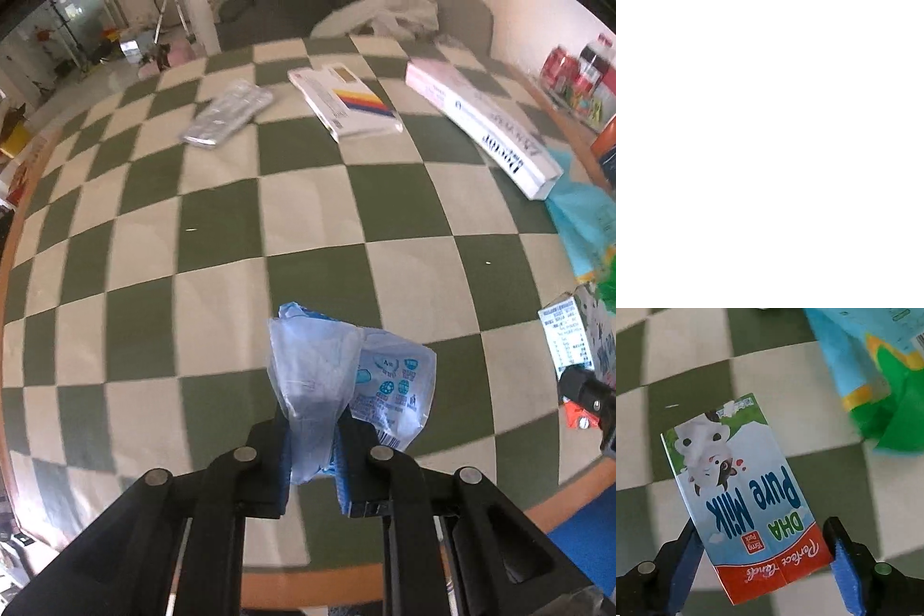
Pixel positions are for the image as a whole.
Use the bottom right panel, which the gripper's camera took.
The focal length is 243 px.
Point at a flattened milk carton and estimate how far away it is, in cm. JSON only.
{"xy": [743, 490], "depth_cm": 10.7}
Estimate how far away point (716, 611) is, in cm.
14.2
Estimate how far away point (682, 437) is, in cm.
11.3
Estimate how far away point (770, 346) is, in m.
0.17
